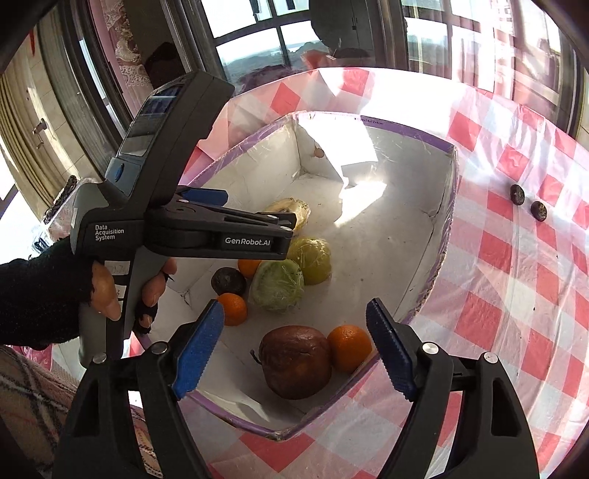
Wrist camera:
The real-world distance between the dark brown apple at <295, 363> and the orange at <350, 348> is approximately 49 millimeters.
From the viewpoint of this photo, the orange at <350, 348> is 172 millimeters away.
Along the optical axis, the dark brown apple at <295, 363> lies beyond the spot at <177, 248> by 58 millimeters.
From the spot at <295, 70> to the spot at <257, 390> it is 2345 millimeters.
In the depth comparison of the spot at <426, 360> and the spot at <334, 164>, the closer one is the spot at <426, 360>.
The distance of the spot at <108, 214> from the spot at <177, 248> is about 38 millimeters.
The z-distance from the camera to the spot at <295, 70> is 1692 millimeters.
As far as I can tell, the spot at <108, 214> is 74 millimeters from the camera.
